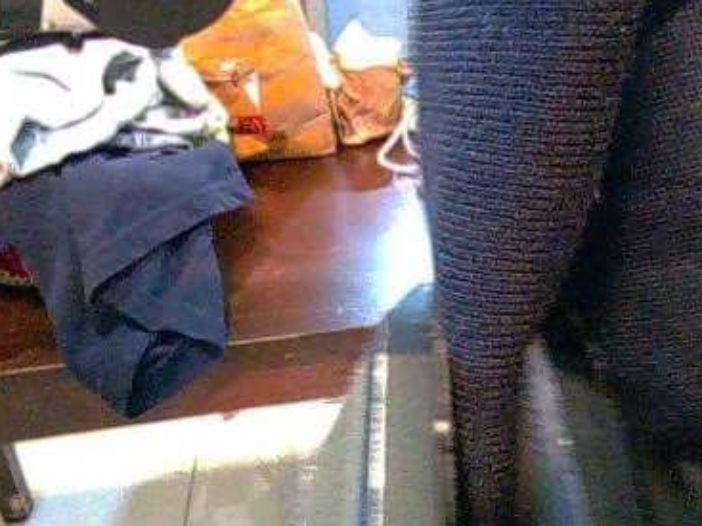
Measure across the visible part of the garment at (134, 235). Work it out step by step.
Physical size ≈ 19.3 cm
Edge pixels: (90, 156), (208, 366)
Size in the image = √((208 - 90)² + (366 - 156)²) = 241 px
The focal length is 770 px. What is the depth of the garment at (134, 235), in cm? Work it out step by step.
Depth = focal length × physical size / size in the image = 770 × 19.3 / 241 = 61.7 cm
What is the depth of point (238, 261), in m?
0.699
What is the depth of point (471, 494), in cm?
8.1
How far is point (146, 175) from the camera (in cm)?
61.4
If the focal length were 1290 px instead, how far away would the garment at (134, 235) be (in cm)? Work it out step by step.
Depth = focal length × physical size / size in the image = 1290 × 19.3 / 241 = 103.3 cm
